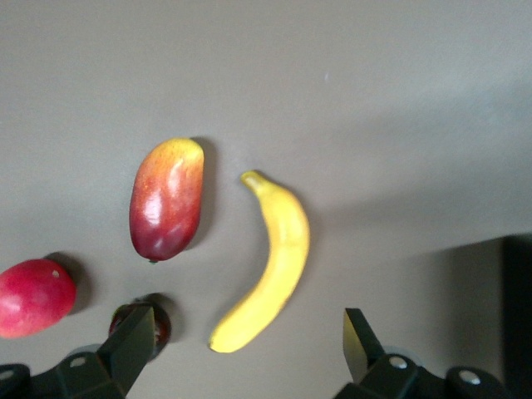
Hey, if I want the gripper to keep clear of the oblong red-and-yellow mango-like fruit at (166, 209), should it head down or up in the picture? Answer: down
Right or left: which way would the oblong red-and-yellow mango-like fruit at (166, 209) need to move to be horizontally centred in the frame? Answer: right
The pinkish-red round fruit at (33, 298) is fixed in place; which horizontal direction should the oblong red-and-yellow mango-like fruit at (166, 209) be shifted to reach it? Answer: left
